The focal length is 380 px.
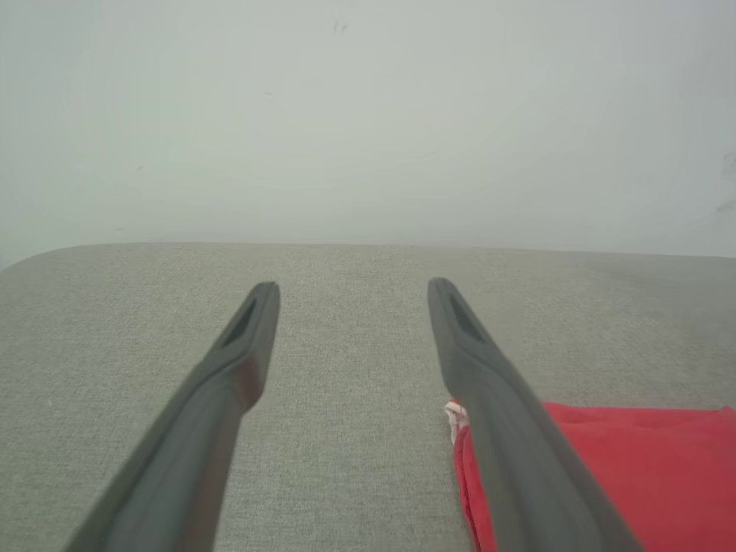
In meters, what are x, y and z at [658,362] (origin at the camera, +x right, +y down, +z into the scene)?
(0.251, 0.075, 0.317)

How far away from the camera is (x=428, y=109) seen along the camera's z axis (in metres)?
0.58

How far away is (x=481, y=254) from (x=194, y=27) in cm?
50.1

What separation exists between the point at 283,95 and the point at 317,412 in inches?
18.78

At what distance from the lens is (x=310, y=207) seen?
0.65m

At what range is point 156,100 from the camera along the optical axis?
54.8 cm

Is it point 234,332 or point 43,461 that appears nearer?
point 234,332

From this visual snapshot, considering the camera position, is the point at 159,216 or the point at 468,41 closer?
the point at 468,41

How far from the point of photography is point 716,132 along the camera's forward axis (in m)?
0.62

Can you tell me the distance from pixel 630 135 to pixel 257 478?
0.74 metres

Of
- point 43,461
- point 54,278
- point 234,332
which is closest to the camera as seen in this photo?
point 234,332

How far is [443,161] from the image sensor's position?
2.041ft

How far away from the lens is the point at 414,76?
55.0 centimetres

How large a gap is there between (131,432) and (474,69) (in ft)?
1.98

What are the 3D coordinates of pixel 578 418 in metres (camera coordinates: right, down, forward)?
(0.149, 0.102, 0.266)

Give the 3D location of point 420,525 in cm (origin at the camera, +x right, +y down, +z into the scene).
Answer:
(2.9, 13.7, 20.8)

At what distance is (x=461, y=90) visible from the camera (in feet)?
1.85

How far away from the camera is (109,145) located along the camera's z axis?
0.58 metres

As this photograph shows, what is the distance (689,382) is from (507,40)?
49.7 centimetres

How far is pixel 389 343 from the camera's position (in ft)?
1.05

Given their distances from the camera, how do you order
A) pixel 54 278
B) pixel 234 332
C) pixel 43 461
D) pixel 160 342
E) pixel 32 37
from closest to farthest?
pixel 234 332 < pixel 43 461 < pixel 160 342 < pixel 54 278 < pixel 32 37

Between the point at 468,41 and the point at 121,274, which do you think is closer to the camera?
the point at 121,274

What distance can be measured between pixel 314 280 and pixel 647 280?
400 millimetres
